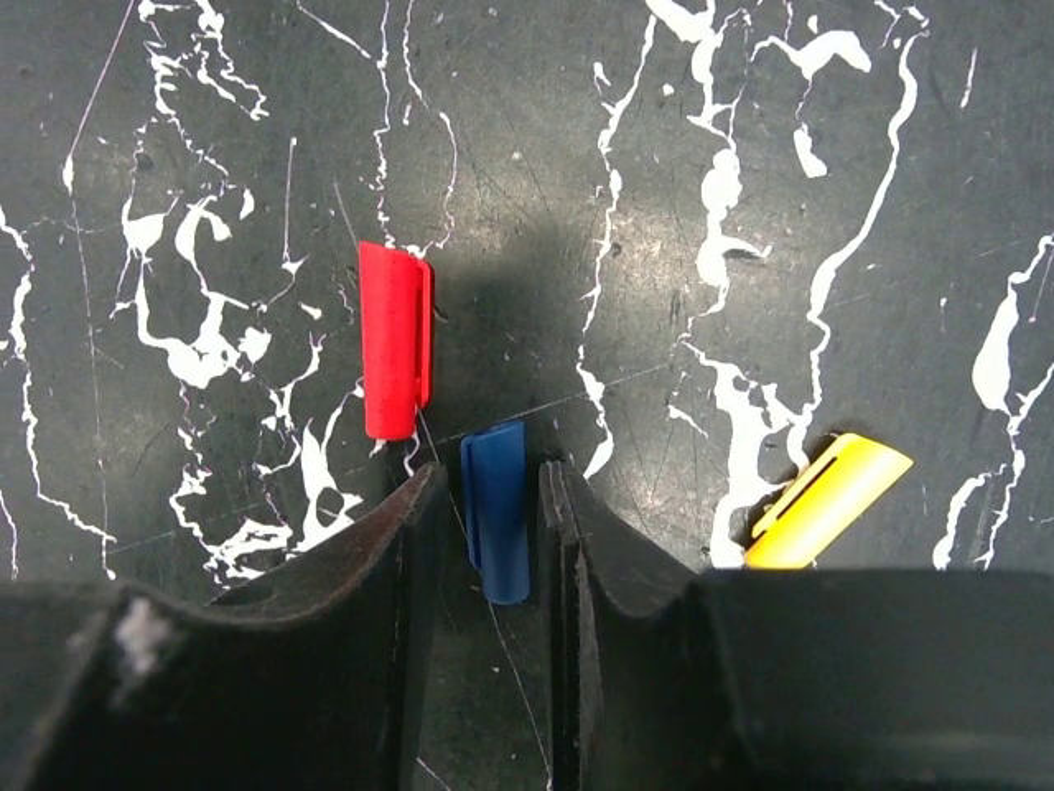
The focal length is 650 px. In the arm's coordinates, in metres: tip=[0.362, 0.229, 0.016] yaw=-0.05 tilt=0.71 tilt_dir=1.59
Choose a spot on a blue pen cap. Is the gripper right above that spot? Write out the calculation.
Blue pen cap: pixel (491, 454)
Spot straight below the gripper: (492, 474)
Gap right in the image: about 0.001 m
Gap up in the image: about 0.005 m
Image right, in the arm's axes = (cos(yaw), sin(yaw)) = (cos(-0.05), sin(-0.05)) = (0.999, -0.050)
Image up, in the arm's axes = (-sin(yaw), cos(yaw)) = (0.050, 0.999)
Move = gap right * image right + gap up * image up = 0.001 * (0.999, -0.050) + 0.005 * (0.050, 0.999) = (0.001, 0.005) m
Goal = tip + move = (0.362, 0.229) + (0.001, 0.005) = (0.363, 0.234) m
Length of the move = sqrt(0.001^2 + 0.005^2) = 0.005 m
Lined up (within 0.02 m)? 0.005 < 0.02, so yes
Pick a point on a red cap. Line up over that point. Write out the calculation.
Red cap: pixel (392, 279)
Spot straight below the gripper: (492, 474)
Gap right in the image: about -0.019 m
Gap up in the image: about 0.044 m
Image right, in the arm's axes = (cos(yaw), sin(yaw)) = (cos(-0.05), sin(-0.05)) = (0.999, -0.050)
Image up, in the arm's axes = (-sin(yaw), cos(yaw)) = (0.050, 0.999)
Move = gap right * image right + gap up * image up = -0.019 * (0.999, -0.050) + 0.044 * (0.050, 0.999) = (-0.017, 0.045) m
Goal = tip + move = (0.362, 0.229) + (-0.017, 0.045) = (0.345, 0.274) m
Length of the move = sqrt((-0.017)^2 + 0.045^2) = 0.048 m
Lined up to begin with (within 0.02 m)? 0.048 >= 0.02, so no
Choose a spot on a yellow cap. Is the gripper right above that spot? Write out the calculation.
Yellow cap: pixel (858, 468)
Spot straight below the gripper: (492, 474)
Gap right in the image: about 0.082 m
Gap up in the image: about 0.004 m
Image right, in the arm's axes = (cos(yaw), sin(yaw)) = (cos(-0.05), sin(-0.05)) = (0.999, -0.050)
Image up, in the arm's axes = (-sin(yaw), cos(yaw)) = (0.050, 0.999)
Move = gap right * image right + gap up * image up = 0.082 * (0.999, -0.050) + 0.004 * (0.050, 0.999) = (0.082, 0.000) m
Goal = tip + move = (0.362, 0.229) + (0.082, 0.000) = (0.444, 0.229) m
Length of the move = sqrt(0.082^2 + 0.000^2) = 0.082 m
Lined up (within 0.02 m)? 0.082 >= 0.02, so no
